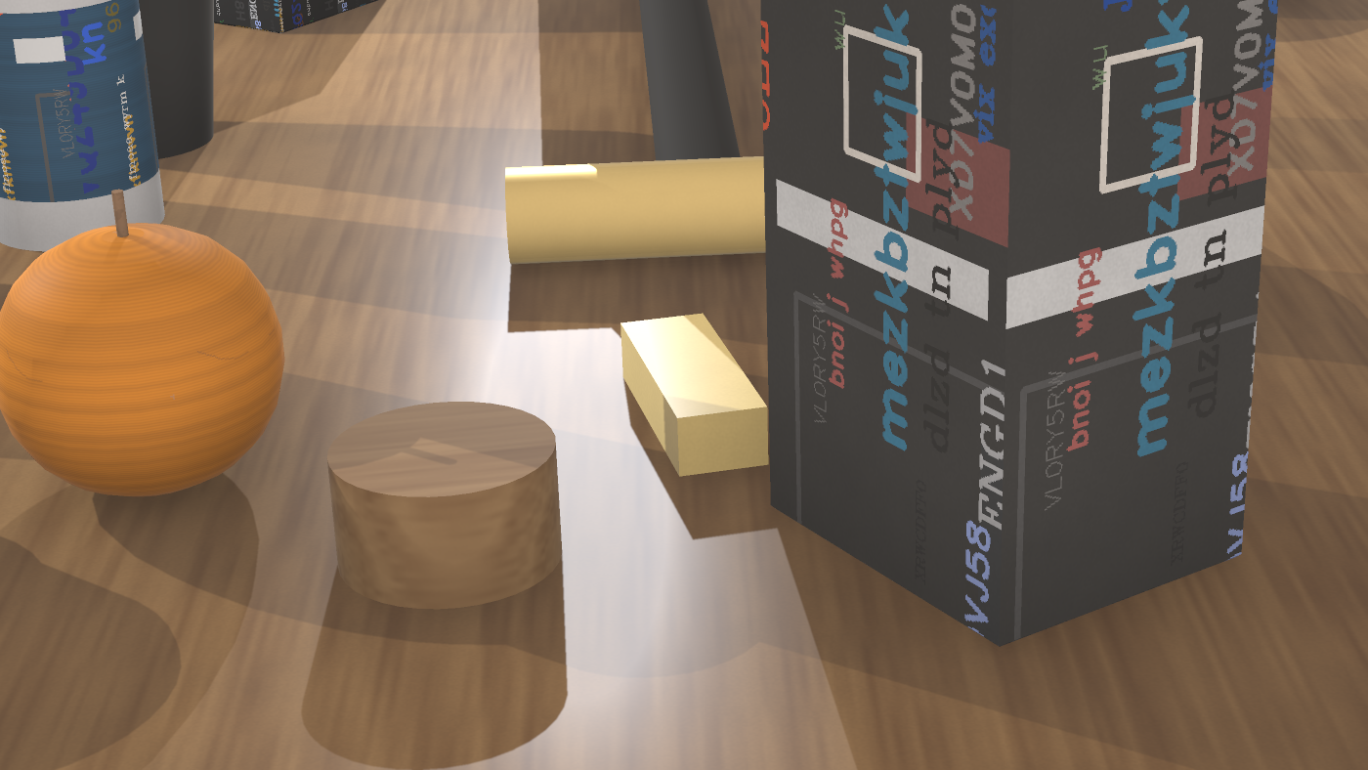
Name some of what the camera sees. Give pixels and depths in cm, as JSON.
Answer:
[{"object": "hammer", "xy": [652, 196], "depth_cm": 65.1}]

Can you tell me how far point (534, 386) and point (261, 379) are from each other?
0.085m

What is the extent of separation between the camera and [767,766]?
42.4 centimetres

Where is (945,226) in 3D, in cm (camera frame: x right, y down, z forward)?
(4.8, -2.9, 44.1)

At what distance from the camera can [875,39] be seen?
1.462ft

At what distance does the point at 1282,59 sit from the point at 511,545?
450 mm

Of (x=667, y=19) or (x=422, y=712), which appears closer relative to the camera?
(x=422, y=712)

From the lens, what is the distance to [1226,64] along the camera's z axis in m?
0.443

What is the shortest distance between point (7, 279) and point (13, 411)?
165mm

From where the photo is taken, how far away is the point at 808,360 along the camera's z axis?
492mm

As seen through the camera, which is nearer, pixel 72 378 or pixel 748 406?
pixel 72 378

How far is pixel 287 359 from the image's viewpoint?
1.992 feet

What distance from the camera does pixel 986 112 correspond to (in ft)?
1.387

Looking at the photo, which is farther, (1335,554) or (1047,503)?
(1335,554)

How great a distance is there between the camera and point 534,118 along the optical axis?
794mm

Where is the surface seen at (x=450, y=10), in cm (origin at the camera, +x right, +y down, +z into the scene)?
(-9.1, -14.7, 93.3)

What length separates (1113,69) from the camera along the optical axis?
0.427 meters

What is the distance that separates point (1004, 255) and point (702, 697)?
0.100 meters
